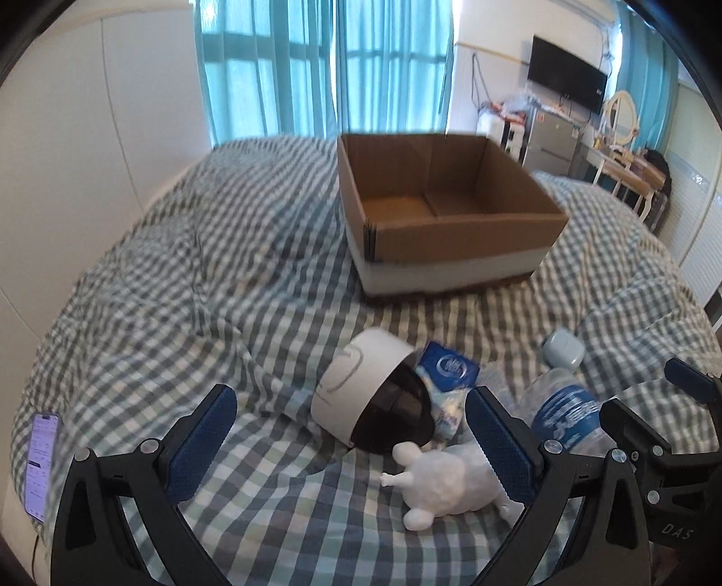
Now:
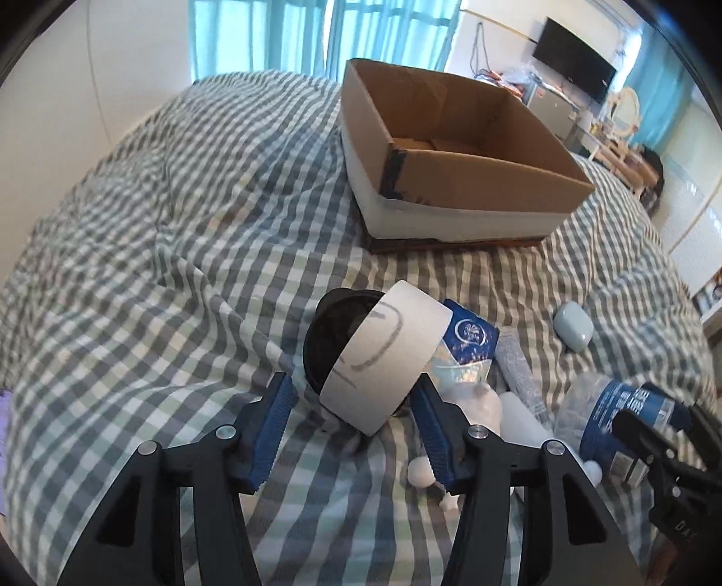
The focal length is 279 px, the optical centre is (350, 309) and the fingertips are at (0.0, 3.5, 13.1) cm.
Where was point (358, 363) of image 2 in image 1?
[330, 388]
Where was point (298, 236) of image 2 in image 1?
[308, 296]
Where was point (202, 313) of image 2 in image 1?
[230, 360]
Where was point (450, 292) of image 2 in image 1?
[436, 335]
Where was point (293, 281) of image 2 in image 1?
[303, 332]
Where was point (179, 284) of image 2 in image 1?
[215, 335]
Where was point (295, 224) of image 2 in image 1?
[306, 286]
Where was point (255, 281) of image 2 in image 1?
[273, 332]
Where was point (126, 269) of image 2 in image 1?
[168, 322]
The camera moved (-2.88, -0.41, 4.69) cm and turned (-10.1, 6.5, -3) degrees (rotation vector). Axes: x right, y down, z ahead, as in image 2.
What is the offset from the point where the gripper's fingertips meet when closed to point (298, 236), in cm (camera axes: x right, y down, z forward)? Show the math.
Match in image 1: (308, 296)
Lens distortion: too large to triangulate
Estimated depth ~ 21.7 cm
Right of the camera ~ -4.2 cm
Down from the camera ~ -5.9 cm
Offset = (right, down, depth) - fingertips = (-4.2, -5.9, 21.7) - (0.0, 3.5, 13.1) = (-4.2, -9.4, 8.6) cm
Between the fingers? no
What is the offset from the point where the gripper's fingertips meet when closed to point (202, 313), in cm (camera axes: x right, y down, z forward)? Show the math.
Match in image 1: (230, 360)
Lens distortion: too large to triangulate
Estimated depth ~ 16.7 cm
Right of the camera ~ -9.8 cm
Down from the camera ~ 0.3 cm
Offset = (right, down, depth) - fingertips = (-9.8, 0.3, 16.7) - (0.0, 3.5, 13.1) = (-9.8, -3.2, 3.6) cm
Between the fingers? no
